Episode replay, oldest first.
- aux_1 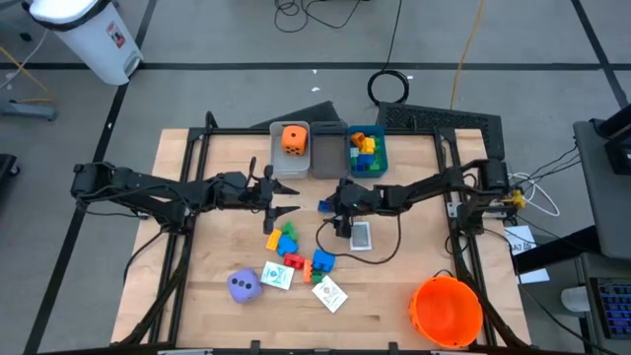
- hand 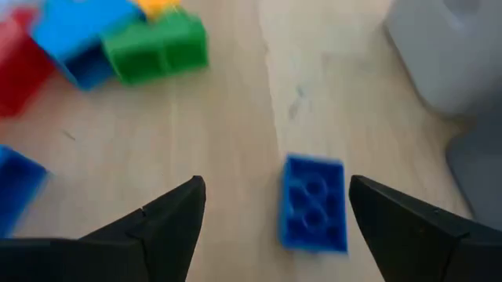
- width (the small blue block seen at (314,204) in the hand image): 33 millimetres
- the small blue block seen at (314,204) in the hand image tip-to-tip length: 47 millimetres
